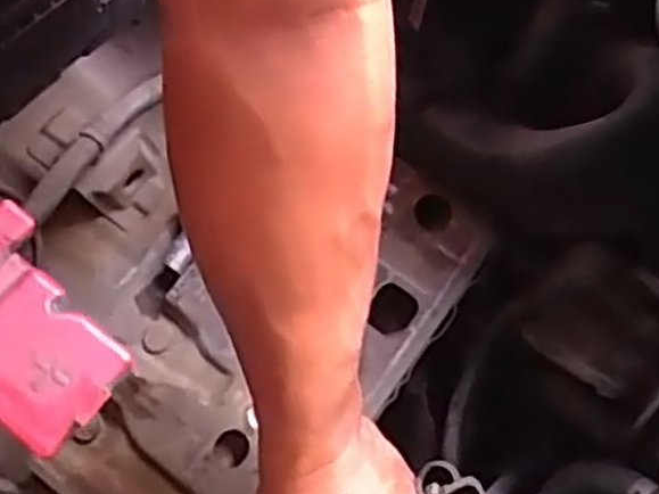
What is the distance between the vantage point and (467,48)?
532 mm

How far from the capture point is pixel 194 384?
0.536 metres

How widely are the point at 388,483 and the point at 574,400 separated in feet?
0.628

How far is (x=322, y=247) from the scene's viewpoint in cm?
37.3

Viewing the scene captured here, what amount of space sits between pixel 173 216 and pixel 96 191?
0.070 meters

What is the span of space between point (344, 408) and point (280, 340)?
49 millimetres

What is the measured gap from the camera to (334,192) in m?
0.356

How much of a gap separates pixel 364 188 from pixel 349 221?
17 millimetres

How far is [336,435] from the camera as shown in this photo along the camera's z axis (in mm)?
418

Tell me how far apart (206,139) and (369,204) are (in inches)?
3.07

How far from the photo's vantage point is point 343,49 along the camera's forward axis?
33.0cm

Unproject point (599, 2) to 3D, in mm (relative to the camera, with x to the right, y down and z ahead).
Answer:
(189, -170, 556)

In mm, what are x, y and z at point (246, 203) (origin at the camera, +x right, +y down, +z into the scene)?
(-34, -20, 359)

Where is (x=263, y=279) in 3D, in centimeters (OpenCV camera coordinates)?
(-2.8, 1.3, 38.0)

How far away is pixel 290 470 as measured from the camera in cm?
41.7

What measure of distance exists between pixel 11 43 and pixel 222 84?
119 mm

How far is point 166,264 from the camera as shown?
55.3 cm

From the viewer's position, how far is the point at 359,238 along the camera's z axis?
1.258ft
